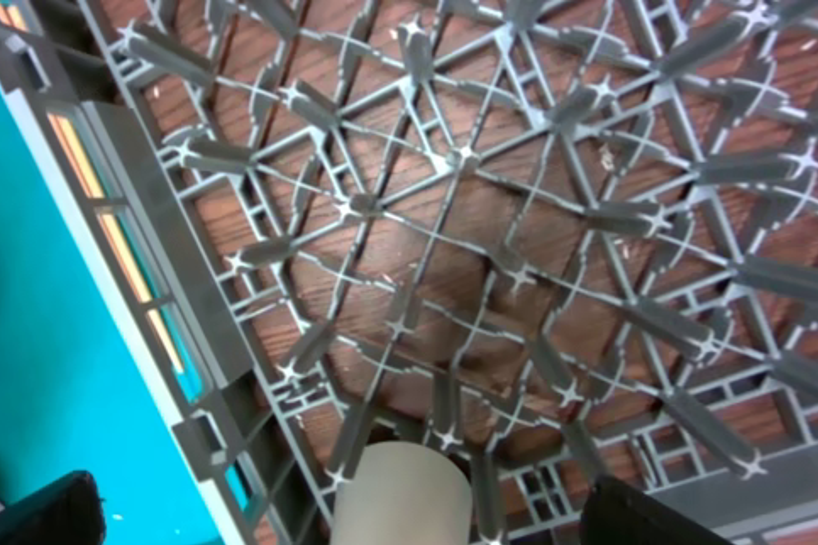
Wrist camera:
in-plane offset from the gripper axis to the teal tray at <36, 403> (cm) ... left 20.9, then down 14.7
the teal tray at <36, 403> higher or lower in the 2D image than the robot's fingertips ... higher
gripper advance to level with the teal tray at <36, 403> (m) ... 0.238
